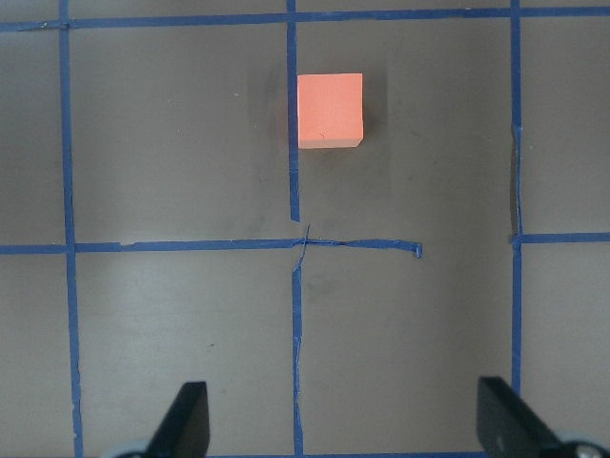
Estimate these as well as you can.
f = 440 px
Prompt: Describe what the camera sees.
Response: A flat grey surface is marked with strips of blue tape that form a rough grid, with some strips torn or broken near the middle. A single orange block sits near the top, beside one of the tape lines. Two dark gripper fingers show at the bottom corners.

Prompt: So how far away from us is the orange block @ 331,109 in this picture? Report lengths in cm. A rough figure will do. Leave out the unit.
Response: 41

Prompt: Depth of the spot at pixel 422,377 from the viewer? Report lengths in cm. A rough figure will do. Leave out the unit.
Response: 48

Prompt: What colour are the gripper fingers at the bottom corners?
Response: Black

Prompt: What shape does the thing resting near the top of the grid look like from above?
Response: Roughly square

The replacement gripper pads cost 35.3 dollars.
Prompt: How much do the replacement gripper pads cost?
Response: 35.3 dollars

